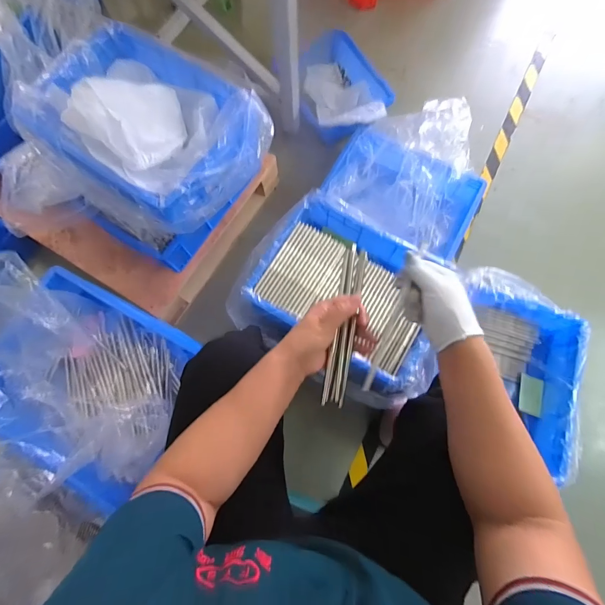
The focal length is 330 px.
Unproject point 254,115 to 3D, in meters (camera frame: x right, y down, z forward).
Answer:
(-0.099, -0.389, 0.690)

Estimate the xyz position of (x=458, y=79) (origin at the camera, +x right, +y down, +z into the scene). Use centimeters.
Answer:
(61.0, -87.6, 130.3)

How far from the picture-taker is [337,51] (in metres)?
1.122

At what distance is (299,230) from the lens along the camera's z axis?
81.2 centimetres

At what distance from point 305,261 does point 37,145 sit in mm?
614

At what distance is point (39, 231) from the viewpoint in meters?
0.908

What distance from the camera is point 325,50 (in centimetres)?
110.7

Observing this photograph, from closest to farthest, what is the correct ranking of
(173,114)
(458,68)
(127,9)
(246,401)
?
(246,401) → (173,114) → (458,68) → (127,9)

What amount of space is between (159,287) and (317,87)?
2.740ft

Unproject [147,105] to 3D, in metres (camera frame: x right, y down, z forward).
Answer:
(-0.316, -0.401, 0.676)

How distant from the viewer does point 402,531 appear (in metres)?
0.444

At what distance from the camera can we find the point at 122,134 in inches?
24.76

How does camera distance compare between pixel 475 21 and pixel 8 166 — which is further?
pixel 475 21

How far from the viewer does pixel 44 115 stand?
66.5 centimetres

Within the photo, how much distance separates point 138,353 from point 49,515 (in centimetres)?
43.7

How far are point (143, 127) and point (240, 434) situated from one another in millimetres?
629

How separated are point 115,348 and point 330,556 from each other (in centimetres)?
59.3

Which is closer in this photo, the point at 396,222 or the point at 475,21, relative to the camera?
the point at 396,222

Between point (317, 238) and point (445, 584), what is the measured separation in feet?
2.153

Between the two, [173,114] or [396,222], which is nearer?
[173,114]

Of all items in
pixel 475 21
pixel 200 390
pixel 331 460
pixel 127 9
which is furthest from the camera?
pixel 475 21

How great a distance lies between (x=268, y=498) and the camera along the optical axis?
49.3 cm

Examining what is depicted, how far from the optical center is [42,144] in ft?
2.275
